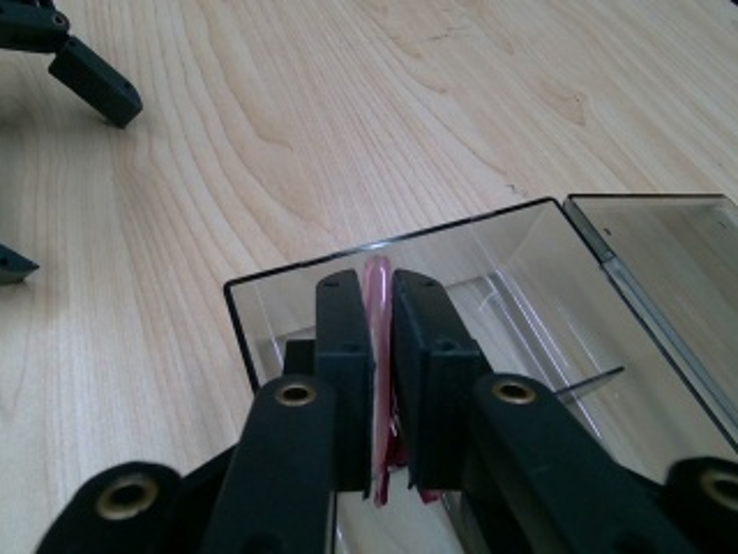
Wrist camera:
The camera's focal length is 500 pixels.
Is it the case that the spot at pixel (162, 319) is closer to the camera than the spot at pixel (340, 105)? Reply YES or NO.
YES
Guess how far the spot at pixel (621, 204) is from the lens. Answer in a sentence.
Its depth is about 21.3 cm.
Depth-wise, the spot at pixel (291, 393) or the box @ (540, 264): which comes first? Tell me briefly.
The spot at pixel (291, 393).
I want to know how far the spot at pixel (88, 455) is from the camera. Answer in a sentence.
Its depth is about 16.1 cm.
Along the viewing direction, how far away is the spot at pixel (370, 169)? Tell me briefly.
24.5 cm from the camera.
